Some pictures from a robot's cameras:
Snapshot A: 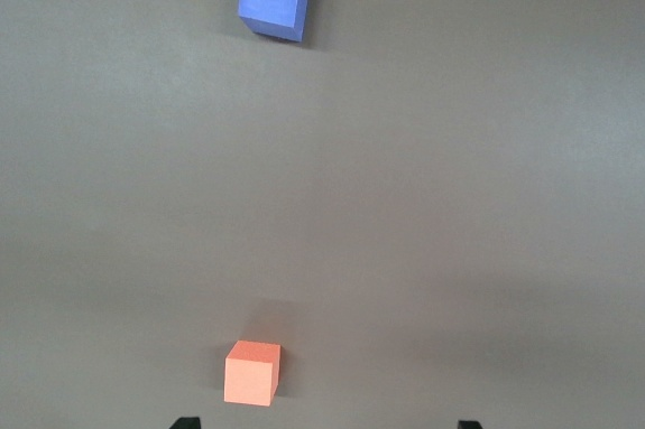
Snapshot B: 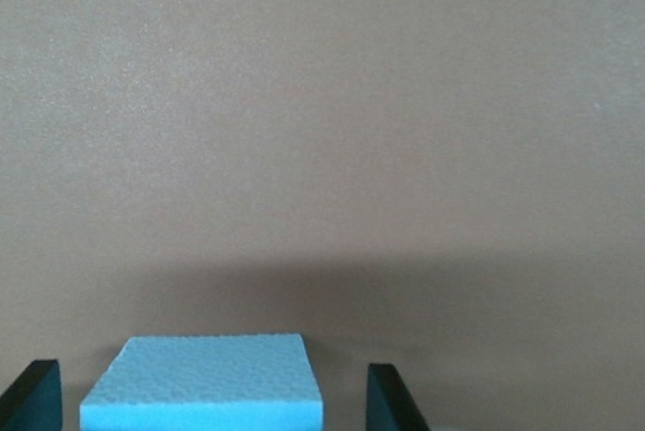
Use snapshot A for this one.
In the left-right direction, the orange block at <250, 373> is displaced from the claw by 5.1 inches to the left.
